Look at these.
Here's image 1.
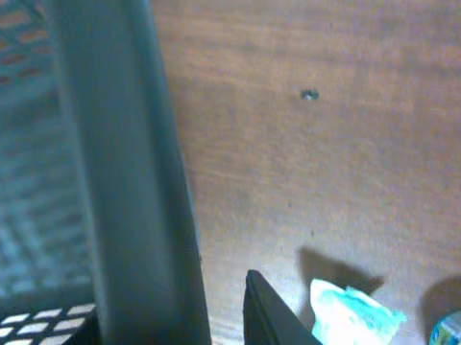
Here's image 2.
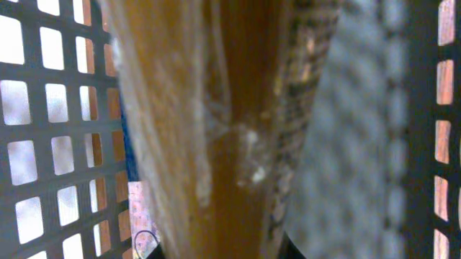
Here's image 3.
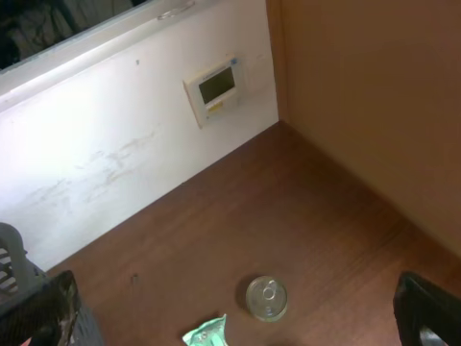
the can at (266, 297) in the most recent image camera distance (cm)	56.1
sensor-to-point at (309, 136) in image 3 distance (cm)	78.8
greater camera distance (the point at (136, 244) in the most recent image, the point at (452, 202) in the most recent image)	point at (136, 244) in the most recent image
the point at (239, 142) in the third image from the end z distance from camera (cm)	32.7
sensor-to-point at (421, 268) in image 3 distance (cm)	57.1
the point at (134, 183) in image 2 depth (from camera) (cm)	19.5
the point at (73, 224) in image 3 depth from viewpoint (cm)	67.5
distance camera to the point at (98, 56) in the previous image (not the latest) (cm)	18.1
